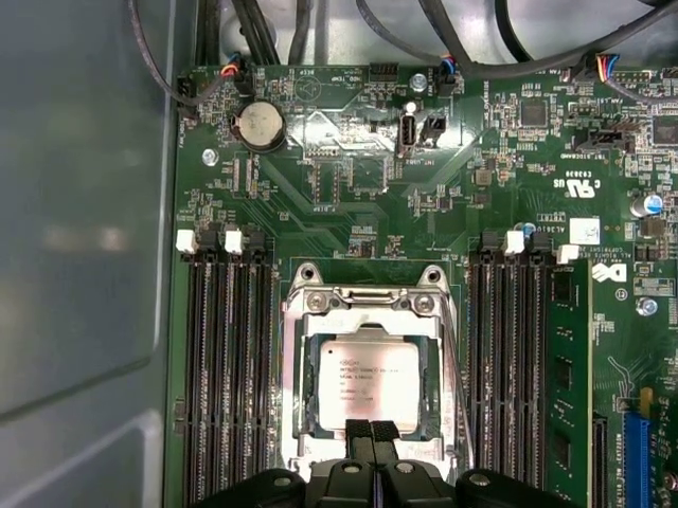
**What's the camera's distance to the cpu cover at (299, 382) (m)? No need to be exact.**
around 0.18 m

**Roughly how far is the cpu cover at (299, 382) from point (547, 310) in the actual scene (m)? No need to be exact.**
around 0.11 m

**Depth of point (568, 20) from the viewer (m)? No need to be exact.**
around 0.20 m

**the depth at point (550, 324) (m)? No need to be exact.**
around 0.18 m

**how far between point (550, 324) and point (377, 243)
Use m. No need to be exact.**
around 0.08 m

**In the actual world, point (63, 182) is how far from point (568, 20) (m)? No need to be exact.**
around 0.23 m

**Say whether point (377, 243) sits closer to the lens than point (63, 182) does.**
no

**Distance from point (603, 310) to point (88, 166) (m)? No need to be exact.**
around 0.21 m

